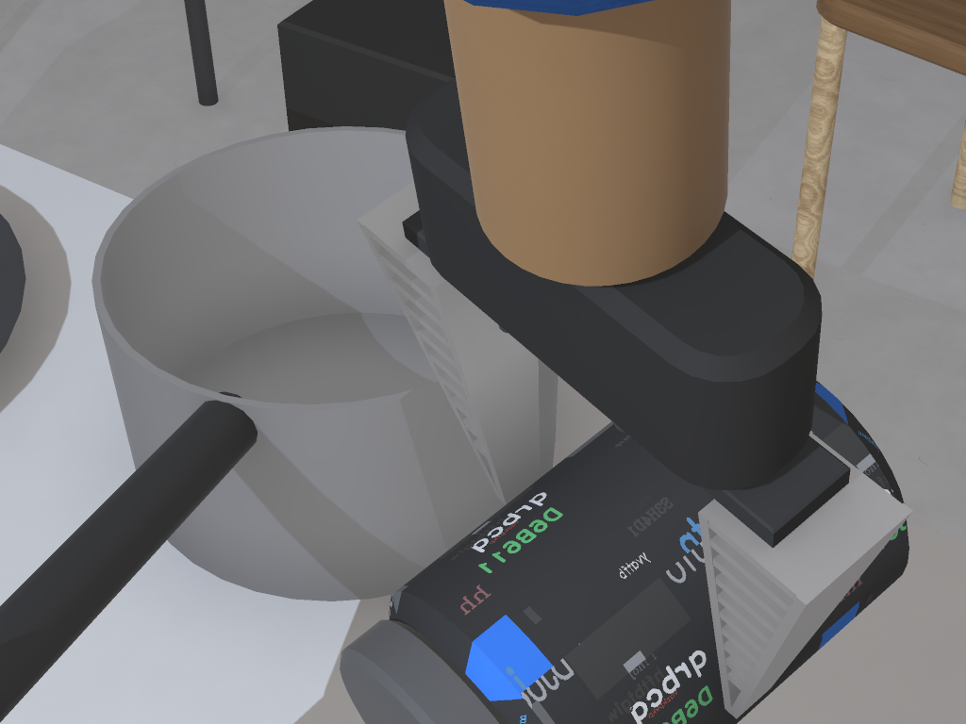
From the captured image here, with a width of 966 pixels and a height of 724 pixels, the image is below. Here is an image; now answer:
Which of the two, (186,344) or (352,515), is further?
(186,344)

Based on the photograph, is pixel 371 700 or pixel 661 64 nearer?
pixel 661 64

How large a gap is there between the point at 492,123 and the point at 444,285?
0.093 meters

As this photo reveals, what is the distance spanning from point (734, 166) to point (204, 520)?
5.822ft

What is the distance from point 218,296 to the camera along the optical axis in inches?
27.83

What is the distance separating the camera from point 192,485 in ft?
1.735

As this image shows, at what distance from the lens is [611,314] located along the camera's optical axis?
296 mm

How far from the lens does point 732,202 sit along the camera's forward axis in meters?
2.237

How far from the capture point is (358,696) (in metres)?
0.418

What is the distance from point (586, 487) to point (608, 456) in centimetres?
1.1

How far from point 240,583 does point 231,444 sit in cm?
9.2

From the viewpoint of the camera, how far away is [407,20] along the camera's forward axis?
171.3 centimetres

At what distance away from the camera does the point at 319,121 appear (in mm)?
1764

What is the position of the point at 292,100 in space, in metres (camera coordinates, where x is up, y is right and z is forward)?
(0.270, -0.196, 1.769)

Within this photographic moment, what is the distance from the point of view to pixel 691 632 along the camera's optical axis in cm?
38.9

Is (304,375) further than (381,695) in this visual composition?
Yes

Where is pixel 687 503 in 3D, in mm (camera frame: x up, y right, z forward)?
(-33, 47, 398)
